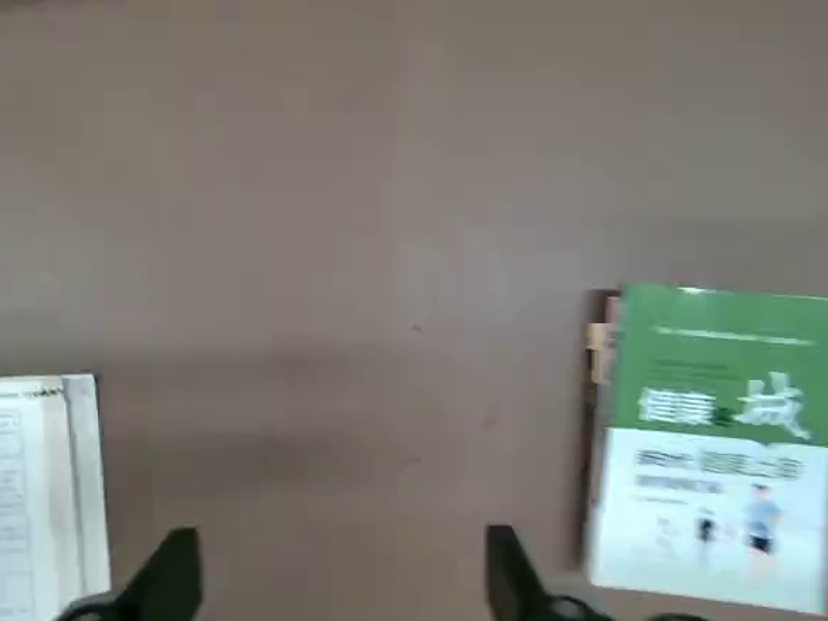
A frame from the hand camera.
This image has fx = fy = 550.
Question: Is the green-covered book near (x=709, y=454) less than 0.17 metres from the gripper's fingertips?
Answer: no

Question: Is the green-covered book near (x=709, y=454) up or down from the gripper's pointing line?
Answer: down

